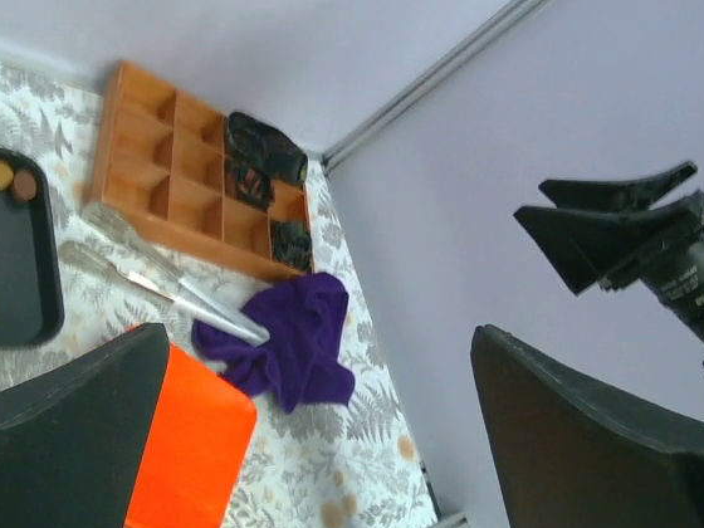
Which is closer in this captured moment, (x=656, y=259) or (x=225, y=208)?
(x=656, y=259)

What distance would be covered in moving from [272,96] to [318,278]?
0.355 metres

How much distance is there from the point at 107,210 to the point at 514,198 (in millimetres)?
636

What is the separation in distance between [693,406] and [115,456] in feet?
2.710

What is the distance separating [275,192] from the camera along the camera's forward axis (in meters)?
0.893

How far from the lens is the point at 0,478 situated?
0.071 meters

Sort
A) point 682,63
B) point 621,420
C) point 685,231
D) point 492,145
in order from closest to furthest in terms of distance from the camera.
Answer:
point 621,420
point 685,231
point 682,63
point 492,145

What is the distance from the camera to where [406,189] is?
3.464 ft

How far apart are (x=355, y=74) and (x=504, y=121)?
10.79 inches

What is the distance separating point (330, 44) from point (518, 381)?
85.3 centimetres

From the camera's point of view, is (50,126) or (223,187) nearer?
(50,126)

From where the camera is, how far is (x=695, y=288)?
0.400m

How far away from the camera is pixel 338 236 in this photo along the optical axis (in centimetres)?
104.2

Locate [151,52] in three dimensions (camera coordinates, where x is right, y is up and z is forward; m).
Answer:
(-0.291, 0.307, 0.769)

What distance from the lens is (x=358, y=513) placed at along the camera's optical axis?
0.759 metres

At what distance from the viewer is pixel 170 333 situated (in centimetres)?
67.0

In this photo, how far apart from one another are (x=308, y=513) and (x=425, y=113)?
28.68 inches

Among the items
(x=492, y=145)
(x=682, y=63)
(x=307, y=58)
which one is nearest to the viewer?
(x=682, y=63)

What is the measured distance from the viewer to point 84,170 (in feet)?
2.244

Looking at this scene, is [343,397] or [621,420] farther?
[343,397]

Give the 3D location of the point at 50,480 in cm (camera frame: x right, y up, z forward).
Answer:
(-4.9, -3.5, 8.5)

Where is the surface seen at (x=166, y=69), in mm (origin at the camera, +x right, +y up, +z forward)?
(-283, 296, 811)

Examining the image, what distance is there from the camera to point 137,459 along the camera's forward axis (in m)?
0.125
